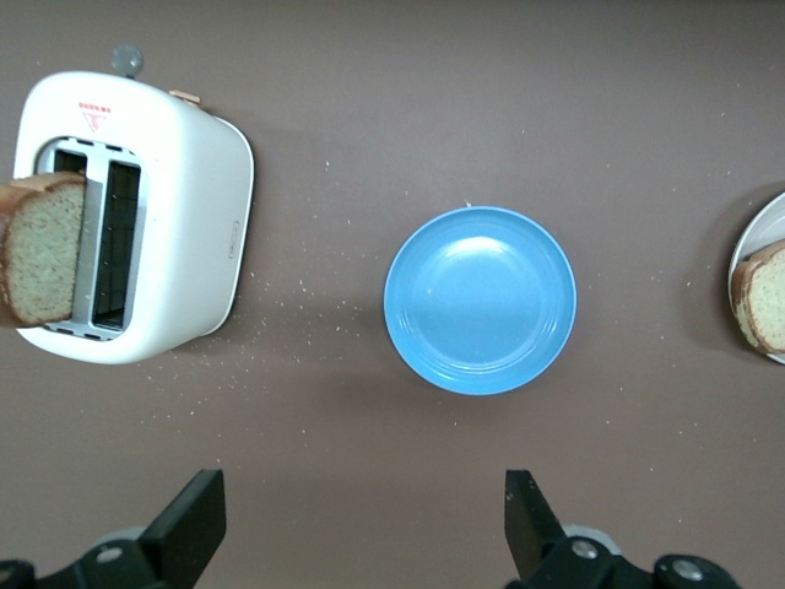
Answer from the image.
Facing the lens head-on, would the toaster be off to your right or left?
[A] left
[B] right
[B]
From which side should air be blown at the toaster to move it away from the photo's middle, right or left?
[A] left
[B] right
[B]
